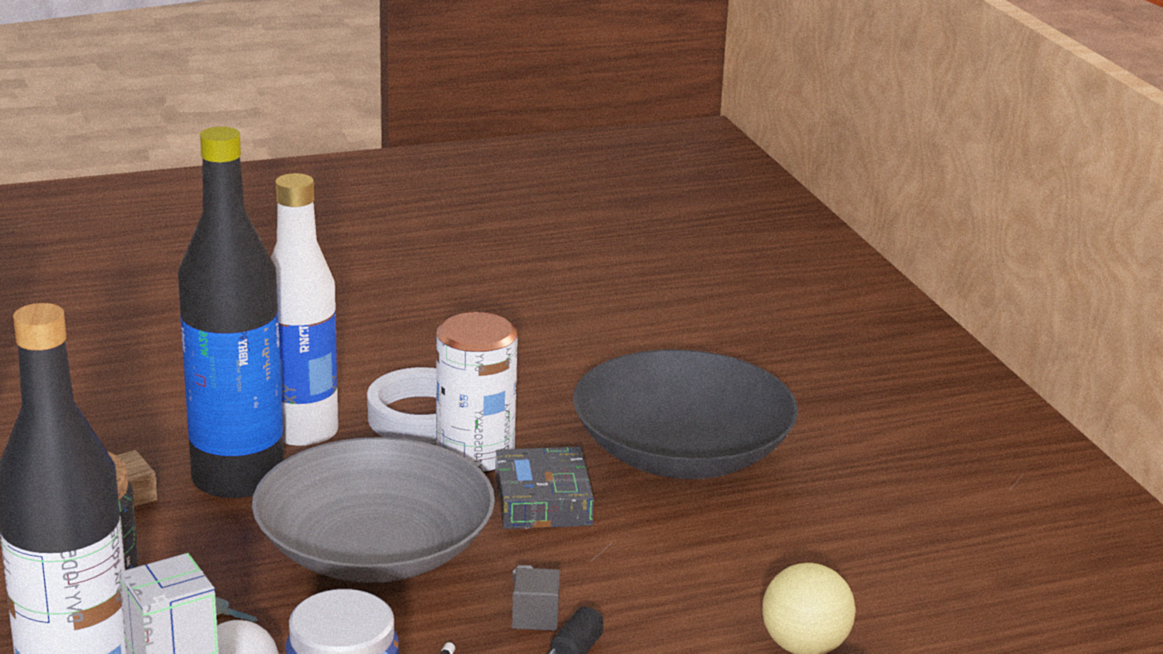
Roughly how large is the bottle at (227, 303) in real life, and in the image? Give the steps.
Actual size ~ 30.7 cm
Opposite edges: (220, 126), (236, 497)
Size in the image = sqrt((236 - 220)**2 + (497 - 126)**2) = 371 px
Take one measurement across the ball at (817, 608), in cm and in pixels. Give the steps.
Actual size ~ 6.5 cm
Opposite edges: (763, 608), (854, 608)
Size in the image = 854 - 763 = 91 px
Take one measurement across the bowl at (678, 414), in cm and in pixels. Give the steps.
Actual size ~ 18.6 cm
Opposite edges: (577, 414), (797, 414)
Size in the image = 797 - 577 = 220 px
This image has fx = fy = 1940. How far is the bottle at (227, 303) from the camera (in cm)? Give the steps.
Depth = focal length * actual size / size in the image = 1940 * 30.7 / 371 = 160.5 cm
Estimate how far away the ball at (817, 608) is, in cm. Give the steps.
Depth = focal length * actual size / size in the image = 1940 * 6.5 / 91 = 138.6 cm
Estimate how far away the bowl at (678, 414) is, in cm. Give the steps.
Depth = focal length * actual size / size in the image = 1940 * 18.6 / 220 = 164.0 cm
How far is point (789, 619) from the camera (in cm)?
137.3
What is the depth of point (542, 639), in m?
1.41
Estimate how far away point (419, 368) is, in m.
1.73
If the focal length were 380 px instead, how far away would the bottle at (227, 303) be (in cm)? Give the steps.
Depth = focal length * actual size / size in the image = 380 * 30.7 / 371 = 31.4 cm
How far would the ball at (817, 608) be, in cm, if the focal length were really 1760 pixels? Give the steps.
Depth = focal length * actual size / size in the image = 1760 * 6.5 / 91 = 125.7 cm
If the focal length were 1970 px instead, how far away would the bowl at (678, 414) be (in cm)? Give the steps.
Depth = focal length * actual size / size in the image = 1970 * 18.6 / 220 = 166.6 cm
